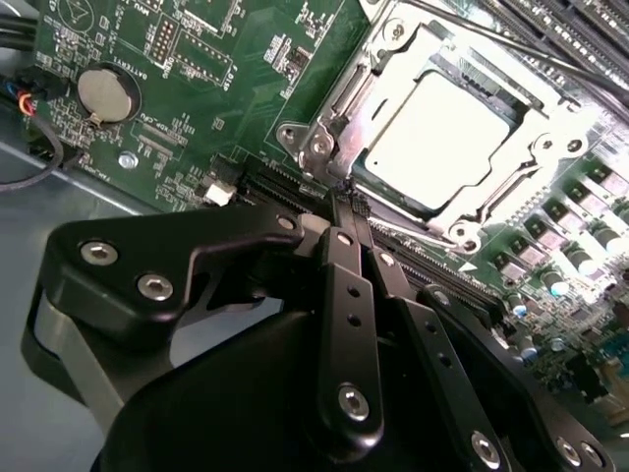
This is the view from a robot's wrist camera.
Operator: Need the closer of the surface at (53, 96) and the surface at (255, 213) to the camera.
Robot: The surface at (255, 213).
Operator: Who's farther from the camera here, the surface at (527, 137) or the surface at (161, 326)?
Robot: The surface at (527, 137).
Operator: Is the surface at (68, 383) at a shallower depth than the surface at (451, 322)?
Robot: Yes.
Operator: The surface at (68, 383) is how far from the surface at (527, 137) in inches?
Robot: 6.1 inches.
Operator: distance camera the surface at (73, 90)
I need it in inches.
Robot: 5.9 inches.
